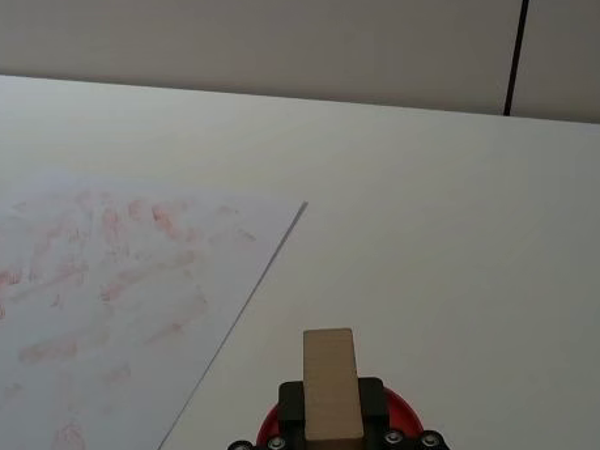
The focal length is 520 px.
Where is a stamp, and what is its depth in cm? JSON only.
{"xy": [331, 400], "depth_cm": 16.6}
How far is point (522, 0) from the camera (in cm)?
35.8
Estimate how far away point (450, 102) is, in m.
0.421
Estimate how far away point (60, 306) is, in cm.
27.9
